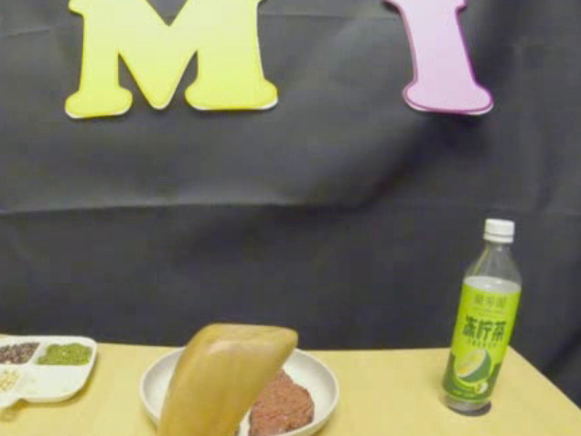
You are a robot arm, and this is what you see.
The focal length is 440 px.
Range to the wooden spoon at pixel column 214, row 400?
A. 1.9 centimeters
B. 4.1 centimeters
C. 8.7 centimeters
C
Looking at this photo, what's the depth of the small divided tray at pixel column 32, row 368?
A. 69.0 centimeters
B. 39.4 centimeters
B
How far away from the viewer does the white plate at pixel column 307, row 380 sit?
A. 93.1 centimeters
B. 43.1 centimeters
B
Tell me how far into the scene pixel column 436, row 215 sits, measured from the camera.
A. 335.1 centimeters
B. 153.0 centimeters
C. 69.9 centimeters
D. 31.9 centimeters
C
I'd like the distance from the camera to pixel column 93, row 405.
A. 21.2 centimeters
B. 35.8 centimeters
B
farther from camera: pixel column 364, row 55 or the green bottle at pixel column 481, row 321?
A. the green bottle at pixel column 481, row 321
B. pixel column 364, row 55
B
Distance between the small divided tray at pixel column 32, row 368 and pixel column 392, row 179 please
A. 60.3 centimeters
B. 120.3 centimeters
A
